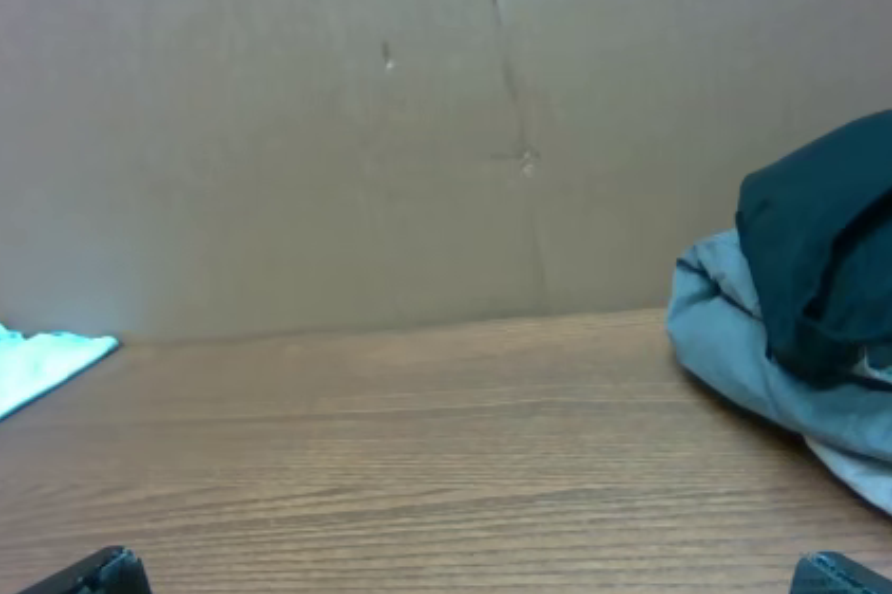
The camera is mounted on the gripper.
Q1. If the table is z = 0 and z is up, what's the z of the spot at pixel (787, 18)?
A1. 22.2 centimetres

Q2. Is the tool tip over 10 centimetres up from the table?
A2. yes

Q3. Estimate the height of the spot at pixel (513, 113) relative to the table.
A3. 18.5 centimetres

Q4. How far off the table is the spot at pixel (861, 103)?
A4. 15.3 centimetres

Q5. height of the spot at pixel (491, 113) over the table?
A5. 18.8 centimetres

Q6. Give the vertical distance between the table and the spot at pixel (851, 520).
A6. 0.0 centimetres

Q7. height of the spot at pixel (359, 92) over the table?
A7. 22.4 centimetres

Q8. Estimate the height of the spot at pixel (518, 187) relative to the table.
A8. 12.2 centimetres

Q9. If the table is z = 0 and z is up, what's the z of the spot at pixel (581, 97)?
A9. 18.9 centimetres

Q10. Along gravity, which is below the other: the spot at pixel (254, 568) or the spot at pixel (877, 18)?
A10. the spot at pixel (254, 568)

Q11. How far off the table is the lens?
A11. 26.0 centimetres

